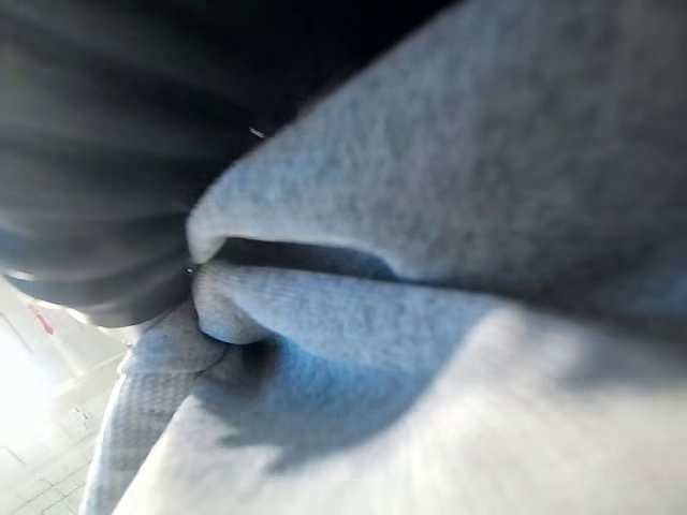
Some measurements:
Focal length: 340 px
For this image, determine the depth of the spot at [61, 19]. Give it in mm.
The depth is 40 millimeters.
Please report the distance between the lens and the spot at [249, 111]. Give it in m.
Roughly 0.062 meters.
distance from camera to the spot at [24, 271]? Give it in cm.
7.0 centimeters from the camera.
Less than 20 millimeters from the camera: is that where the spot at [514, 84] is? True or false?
False
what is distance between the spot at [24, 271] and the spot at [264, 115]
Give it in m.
Best guess: 0.059 meters.
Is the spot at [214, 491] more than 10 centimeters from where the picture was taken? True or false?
False
